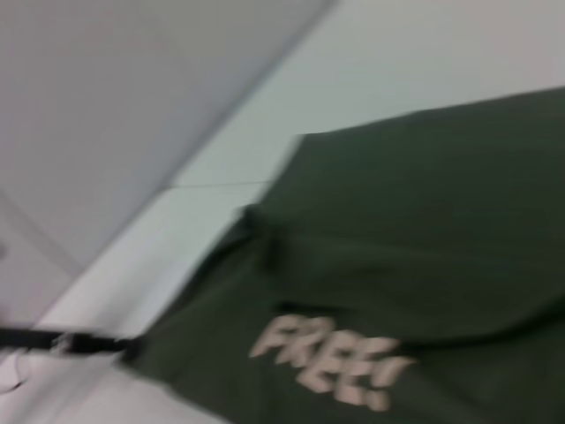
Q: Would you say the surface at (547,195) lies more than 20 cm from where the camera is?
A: Yes
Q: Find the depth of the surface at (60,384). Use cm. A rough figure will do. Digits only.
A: 66
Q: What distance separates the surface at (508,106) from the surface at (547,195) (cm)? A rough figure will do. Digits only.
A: 16
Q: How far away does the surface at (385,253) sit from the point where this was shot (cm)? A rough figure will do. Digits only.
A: 48
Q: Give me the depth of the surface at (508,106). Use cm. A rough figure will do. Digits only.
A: 55
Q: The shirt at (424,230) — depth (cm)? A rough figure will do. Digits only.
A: 48
